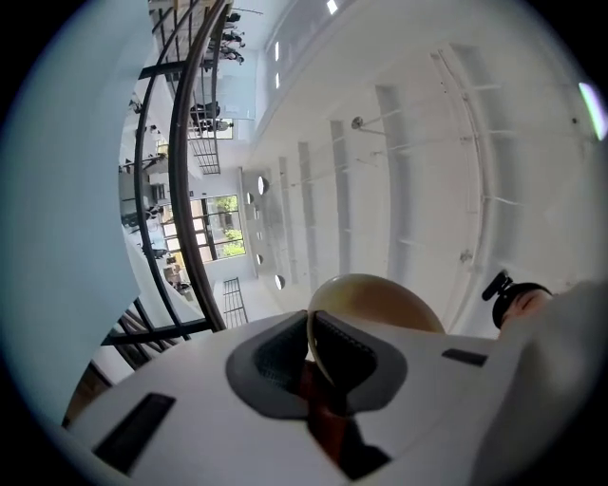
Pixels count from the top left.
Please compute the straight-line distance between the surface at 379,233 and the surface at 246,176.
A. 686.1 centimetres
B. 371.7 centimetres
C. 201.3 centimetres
A

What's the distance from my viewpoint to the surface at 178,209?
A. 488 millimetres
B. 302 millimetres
A

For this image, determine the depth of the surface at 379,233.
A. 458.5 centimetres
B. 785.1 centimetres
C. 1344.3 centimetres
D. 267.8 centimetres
D

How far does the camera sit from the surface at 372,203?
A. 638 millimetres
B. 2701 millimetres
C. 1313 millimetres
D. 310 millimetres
B

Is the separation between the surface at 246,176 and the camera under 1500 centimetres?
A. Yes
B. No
A

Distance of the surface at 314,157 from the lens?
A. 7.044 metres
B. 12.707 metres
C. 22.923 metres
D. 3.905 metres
D

